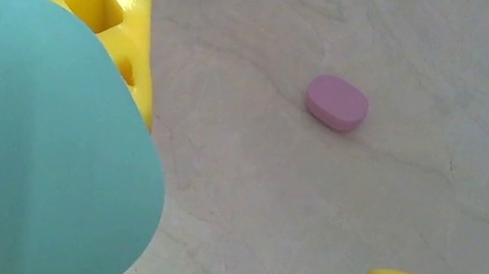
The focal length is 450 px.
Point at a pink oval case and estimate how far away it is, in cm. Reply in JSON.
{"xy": [336, 102], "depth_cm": 41.9}
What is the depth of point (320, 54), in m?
0.478
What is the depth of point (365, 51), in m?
0.476
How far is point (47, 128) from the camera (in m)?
0.074
